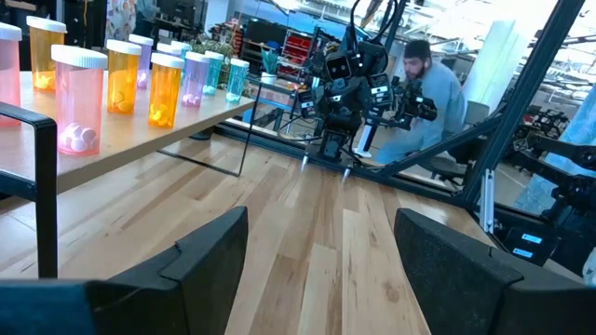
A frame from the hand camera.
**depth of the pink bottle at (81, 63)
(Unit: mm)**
167 millimeters.

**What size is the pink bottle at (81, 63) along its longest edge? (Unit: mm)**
64 millimeters.

